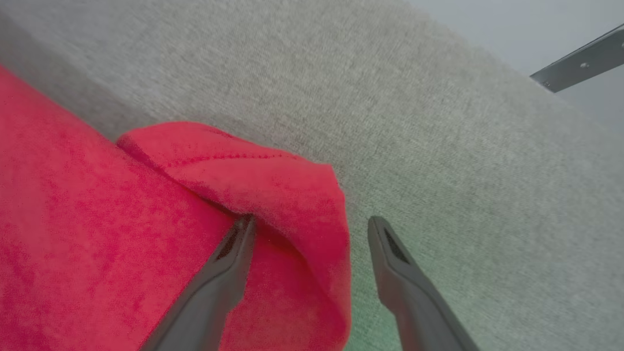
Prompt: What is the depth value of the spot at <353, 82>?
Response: 147 millimetres.

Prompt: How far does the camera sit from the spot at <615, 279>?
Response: 166 millimetres.

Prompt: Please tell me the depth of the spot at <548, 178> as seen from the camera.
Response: 163 millimetres.

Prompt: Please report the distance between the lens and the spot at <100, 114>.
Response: 122 millimetres.

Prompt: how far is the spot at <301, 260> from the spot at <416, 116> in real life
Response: 94 millimetres.

